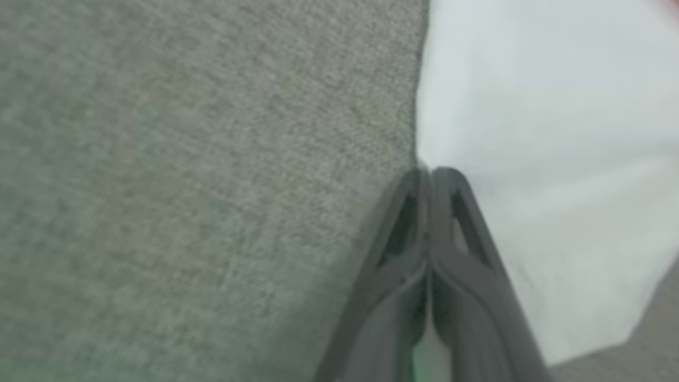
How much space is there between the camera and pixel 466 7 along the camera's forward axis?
11.9 centimetres

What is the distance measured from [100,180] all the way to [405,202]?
46 millimetres

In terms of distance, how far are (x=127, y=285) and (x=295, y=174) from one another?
29 millimetres

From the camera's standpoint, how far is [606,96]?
12.6 centimetres

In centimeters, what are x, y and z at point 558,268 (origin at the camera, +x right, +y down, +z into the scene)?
(4.7, 1.7, 11.1)

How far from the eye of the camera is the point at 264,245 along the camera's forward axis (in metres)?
0.09

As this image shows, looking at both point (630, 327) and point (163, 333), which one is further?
point (630, 327)

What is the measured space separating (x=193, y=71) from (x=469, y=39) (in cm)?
6.1

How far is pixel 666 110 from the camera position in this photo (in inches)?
5.10

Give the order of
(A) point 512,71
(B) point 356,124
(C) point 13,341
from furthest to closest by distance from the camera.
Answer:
(A) point 512,71 > (B) point 356,124 > (C) point 13,341

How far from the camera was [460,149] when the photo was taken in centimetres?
10.8

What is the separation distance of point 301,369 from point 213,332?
14mm

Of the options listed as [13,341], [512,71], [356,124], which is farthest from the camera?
[512,71]

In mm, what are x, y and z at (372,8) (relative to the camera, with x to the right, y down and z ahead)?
(7, -36, 106)

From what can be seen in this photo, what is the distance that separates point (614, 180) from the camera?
0.12m

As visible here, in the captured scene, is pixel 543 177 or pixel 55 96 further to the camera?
pixel 543 177

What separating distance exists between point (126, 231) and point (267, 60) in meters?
0.04

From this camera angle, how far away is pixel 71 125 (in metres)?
0.08

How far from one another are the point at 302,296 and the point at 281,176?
0.02m

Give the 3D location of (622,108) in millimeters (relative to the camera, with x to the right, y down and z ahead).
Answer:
(71, -21, 126)

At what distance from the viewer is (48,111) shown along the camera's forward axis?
3.13 inches

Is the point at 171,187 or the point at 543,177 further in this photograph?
the point at 543,177

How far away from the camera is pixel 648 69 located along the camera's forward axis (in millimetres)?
133
